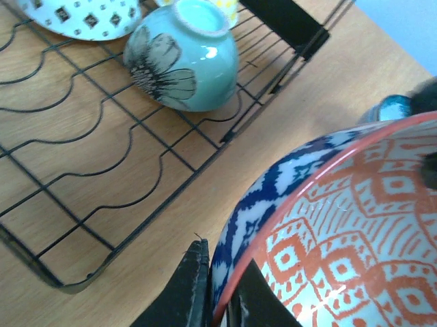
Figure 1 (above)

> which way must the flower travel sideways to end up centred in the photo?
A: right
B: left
A
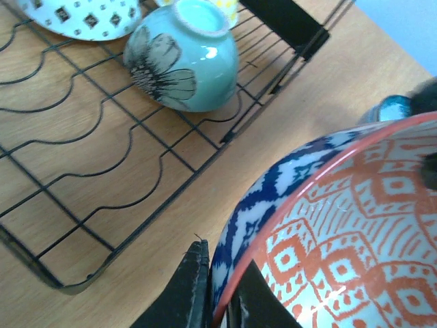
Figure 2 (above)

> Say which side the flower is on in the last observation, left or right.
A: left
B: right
A
